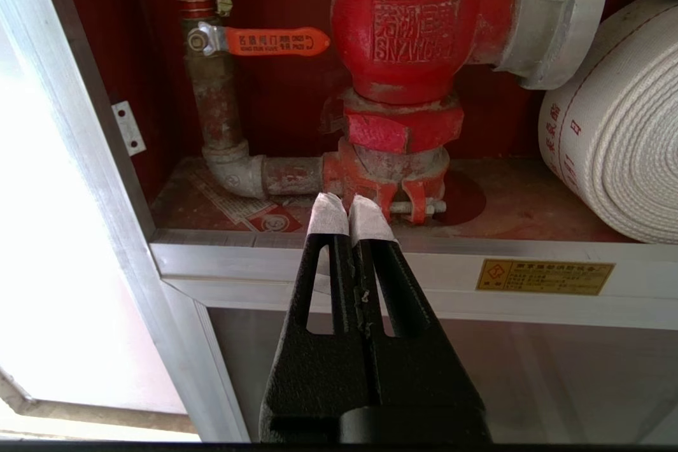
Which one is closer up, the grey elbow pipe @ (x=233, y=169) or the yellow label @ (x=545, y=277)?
The yellow label is closer to the camera.

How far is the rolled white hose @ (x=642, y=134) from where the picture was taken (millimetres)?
I'd estimate 277 millimetres.

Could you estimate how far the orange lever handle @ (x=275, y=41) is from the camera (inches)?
Maybe 10.8 inches.

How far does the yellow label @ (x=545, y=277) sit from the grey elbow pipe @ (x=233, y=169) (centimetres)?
Around 26.8 centimetres, point to point.

